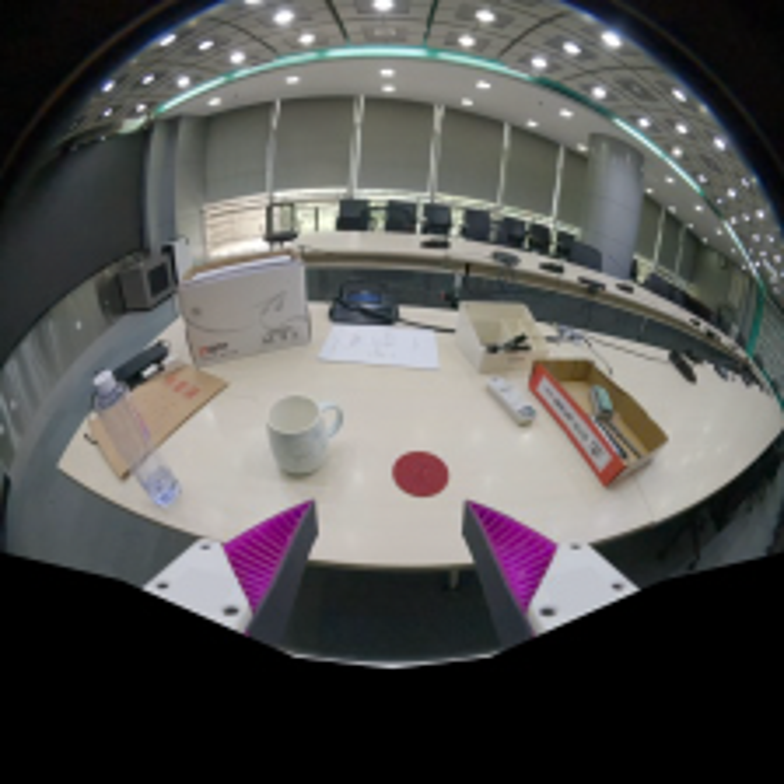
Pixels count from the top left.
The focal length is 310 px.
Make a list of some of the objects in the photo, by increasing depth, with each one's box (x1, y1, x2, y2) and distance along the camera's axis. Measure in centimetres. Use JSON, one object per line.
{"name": "white mug", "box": [266, 396, 343, 476], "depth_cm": 40.1}
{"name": "red round coaster", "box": [392, 452, 448, 497], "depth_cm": 47.2}
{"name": "beige open box", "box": [528, 360, 668, 486], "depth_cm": 53.8}
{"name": "brown paper envelope", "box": [88, 364, 228, 480], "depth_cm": 54.5}
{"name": "white power strip", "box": [486, 378, 536, 424], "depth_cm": 62.1}
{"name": "white cardboard box", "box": [178, 252, 312, 368], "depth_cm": 62.2}
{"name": "beige open box", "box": [455, 301, 550, 374], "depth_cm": 76.5}
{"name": "white paper sheet", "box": [318, 326, 438, 371], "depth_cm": 78.4}
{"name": "black desk phone", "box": [329, 280, 399, 326], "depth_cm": 91.2}
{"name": "black office chair", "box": [567, 242, 602, 273], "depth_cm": 299.2}
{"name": "black office chair", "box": [385, 200, 416, 234], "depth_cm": 350.2}
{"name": "black office chair", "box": [336, 200, 371, 231], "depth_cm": 402.4}
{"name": "black office chair", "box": [262, 203, 298, 248], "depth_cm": 410.0}
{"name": "black office chair", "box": [420, 203, 452, 234], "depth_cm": 460.9}
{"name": "black office chair", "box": [462, 210, 490, 242], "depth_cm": 462.6}
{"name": "black office chair", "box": [497, 217, 525, 248], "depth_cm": 486.9}
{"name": "black office chair", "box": [528, 224, 553, 256], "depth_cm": 501.4}
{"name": "black office chair", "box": [553, 231, 574, 259], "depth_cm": 514.5}

